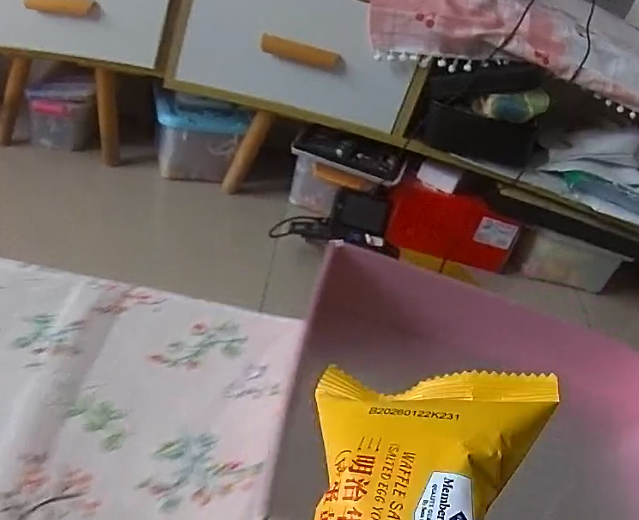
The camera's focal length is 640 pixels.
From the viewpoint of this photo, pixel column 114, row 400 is 28.6 cm away.
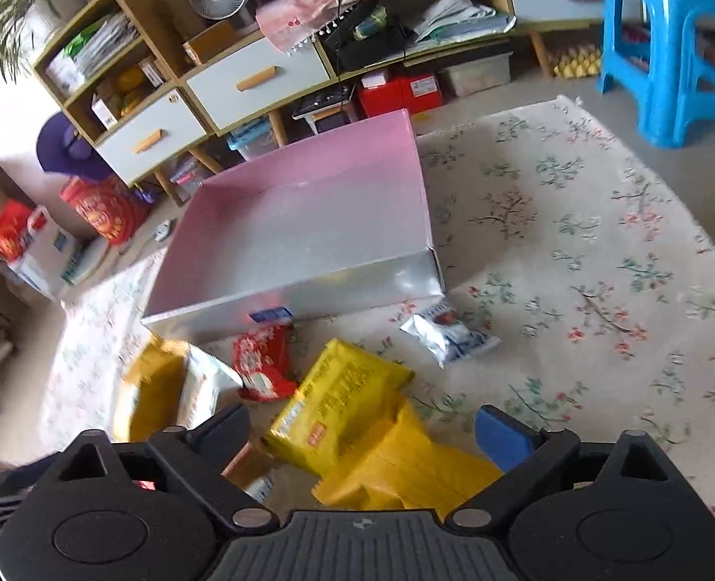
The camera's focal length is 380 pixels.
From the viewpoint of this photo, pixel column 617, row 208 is 23.3 cm away.
